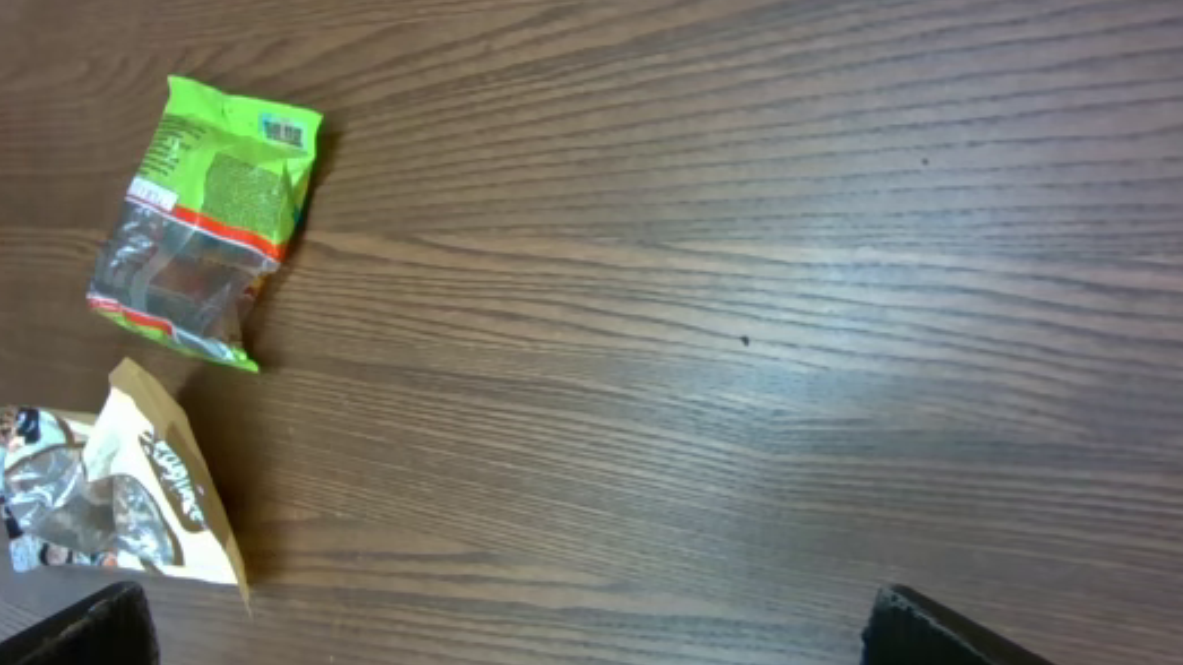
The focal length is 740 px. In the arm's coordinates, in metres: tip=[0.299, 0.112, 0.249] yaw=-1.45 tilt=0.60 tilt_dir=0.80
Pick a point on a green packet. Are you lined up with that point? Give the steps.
Green packet: pixel (191, 254)
Where the gripper would land if lowered straight down: (734, 446)
Offset right in the picture ≈ -0.306 m
Offset up in the picture ≈ 0.102 m
Picture right, in the arm's axes = (cos(yaw), sin(yaw)) = (cos(-1.45), sin(-1.45)) = (0.121, -0.993)
Picture up, in the arm's axes = (-sin(yaw), cos(yaw)) = (0.993, 0.121)
Move = offset right × picture right + offset up × picture up = -0.306 × (0.121, -0.993) + 0.102 × (0.993, 0.121) = (0.064, 0.316) m
New position = tip + move = (0.299, 0.112) + (0.064, 0.316) = (0.363, 0.428) m
Distance to move = √(0.064² + 0.316²) = 0.322 m
Lined up (within 0.02 m)? 0.322 ≥ 0.02, so no
